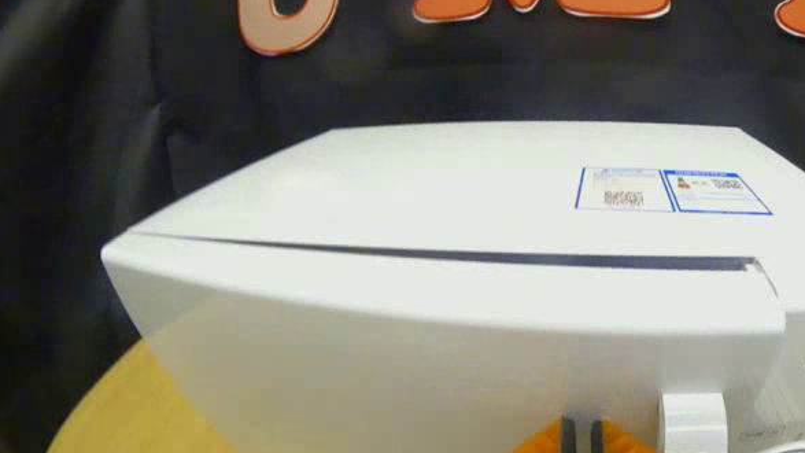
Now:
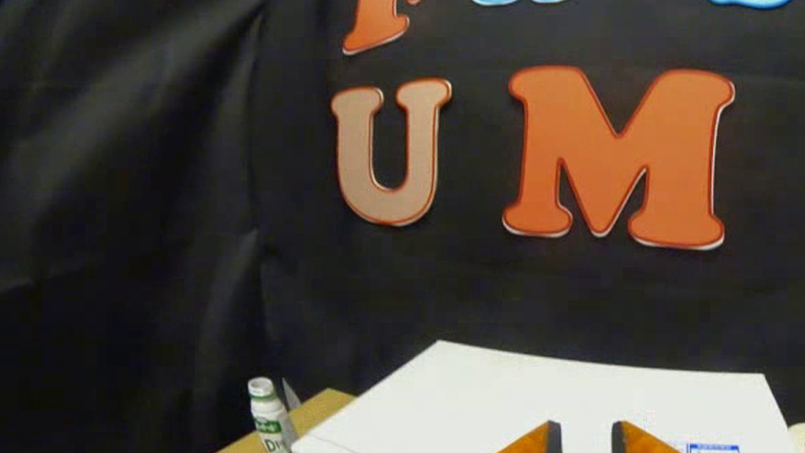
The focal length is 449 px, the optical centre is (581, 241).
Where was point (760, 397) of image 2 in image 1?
[748, 143]
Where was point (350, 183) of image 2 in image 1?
[250, 23]
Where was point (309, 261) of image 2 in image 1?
[216, 122]
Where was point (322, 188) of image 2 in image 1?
[225, 44]
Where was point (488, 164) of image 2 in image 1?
out of view
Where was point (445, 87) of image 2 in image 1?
out of view
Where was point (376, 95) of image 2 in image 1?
out of view
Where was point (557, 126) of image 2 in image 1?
out of view
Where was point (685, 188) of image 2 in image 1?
out of view
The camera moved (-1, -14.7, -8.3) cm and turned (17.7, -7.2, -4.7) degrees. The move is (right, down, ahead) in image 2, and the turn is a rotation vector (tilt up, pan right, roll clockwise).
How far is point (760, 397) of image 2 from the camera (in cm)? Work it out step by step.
In image 1: (748, 143)
Lens distortion: too large to triangulate
Estimated depth ≈ 36.5 cm
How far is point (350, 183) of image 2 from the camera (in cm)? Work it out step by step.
In image 1: (250, 23)
Lens distortion: too large to triangulate
Estimated depth ≈ 77.8 cm
